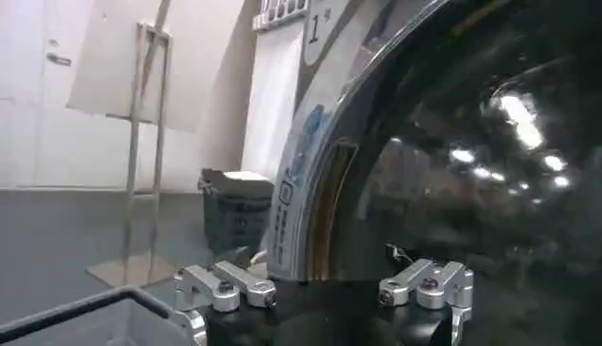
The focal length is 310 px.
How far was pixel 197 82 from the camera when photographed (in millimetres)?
1428

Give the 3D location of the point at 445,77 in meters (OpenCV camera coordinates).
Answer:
(0.119, -0.084, 0.255)

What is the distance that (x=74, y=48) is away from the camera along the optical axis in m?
2.562

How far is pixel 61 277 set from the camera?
3.902 ft

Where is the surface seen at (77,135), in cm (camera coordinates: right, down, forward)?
(-196.1, -36.2, 263.4)

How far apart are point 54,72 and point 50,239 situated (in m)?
1.699

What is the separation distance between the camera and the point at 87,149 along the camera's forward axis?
8.799 feet

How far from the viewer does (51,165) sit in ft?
8.346

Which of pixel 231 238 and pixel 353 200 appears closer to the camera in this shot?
pixel 353 200

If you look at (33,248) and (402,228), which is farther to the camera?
(33,248)

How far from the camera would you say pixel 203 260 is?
148.2 centimetres

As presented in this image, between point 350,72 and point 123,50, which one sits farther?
point 123,50

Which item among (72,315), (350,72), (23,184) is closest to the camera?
(350,72)

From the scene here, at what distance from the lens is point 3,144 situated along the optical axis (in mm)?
2362

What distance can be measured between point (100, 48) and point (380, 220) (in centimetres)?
121.3

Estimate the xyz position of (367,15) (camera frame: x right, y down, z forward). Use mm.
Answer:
(49, -123, 231)

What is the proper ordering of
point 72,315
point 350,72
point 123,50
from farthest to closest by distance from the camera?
1. point 123,50
2. point 72,315
3. point 350,72

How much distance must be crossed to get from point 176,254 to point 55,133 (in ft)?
6.317

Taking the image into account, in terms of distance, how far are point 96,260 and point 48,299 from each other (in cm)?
34.6

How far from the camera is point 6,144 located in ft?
7.785

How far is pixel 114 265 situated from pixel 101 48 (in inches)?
34.68

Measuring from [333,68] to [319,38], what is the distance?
10.6 cm

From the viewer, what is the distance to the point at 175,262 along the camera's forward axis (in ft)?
4.648
